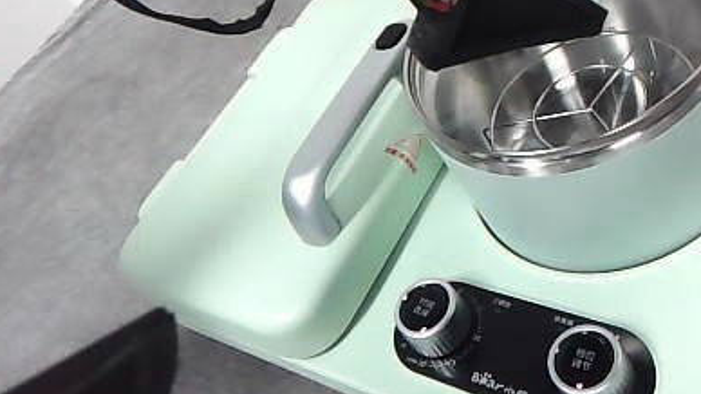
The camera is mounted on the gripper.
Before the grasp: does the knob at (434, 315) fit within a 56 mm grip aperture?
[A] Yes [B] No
A
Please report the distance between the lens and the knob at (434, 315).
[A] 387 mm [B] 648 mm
A
